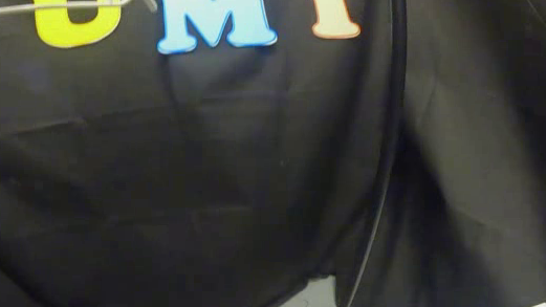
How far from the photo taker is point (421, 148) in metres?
0.917

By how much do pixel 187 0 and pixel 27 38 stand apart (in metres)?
0.493

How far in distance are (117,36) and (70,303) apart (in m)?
1.092

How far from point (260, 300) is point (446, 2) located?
54.74 inches

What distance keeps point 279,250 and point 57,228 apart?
2.612ft

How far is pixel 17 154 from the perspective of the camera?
2.591 feet

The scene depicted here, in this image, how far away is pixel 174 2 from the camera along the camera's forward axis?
0.881 m

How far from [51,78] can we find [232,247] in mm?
852

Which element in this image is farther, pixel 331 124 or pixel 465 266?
pixel 331 124

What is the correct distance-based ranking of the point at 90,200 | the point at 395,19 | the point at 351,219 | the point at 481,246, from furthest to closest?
the point at 351,219
the point at 90,200
the point at 481,246
the point at 395,19

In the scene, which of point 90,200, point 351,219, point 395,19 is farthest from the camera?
point 351,219

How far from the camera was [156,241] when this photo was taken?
997mm

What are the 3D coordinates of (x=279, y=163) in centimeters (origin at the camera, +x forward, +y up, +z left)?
(107.7, -3.7, -2.1)

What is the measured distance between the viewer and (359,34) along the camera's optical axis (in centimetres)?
102.1

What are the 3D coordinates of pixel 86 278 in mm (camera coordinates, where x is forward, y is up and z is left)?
(959, -484, 644)

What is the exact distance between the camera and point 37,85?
77.9 centimetres

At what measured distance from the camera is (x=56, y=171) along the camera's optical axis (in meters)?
0.844

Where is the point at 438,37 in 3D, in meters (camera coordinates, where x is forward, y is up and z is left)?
(0.854, 0.403, -0.502)

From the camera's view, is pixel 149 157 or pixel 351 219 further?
pixel 351 219

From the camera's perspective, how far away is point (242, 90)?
3.212ft

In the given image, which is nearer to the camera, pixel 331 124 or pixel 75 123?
pixel 75 123

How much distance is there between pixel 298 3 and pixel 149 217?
2.951ft

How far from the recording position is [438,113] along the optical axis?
86.7 cm
